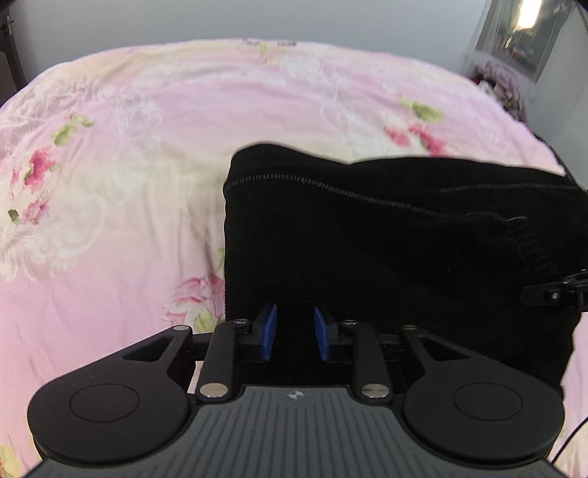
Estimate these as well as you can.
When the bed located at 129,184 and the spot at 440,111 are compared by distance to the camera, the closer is the bed located at 129,184.
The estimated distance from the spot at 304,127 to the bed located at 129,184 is 8.6 in.
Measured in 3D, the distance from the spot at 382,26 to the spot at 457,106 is 53.0 in.
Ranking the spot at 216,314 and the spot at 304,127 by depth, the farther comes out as the spot at 304,127.
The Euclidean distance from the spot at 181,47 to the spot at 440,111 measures 20.6 in.
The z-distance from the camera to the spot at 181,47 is 17.0 in.
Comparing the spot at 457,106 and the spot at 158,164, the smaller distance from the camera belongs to the spot at 158,164.
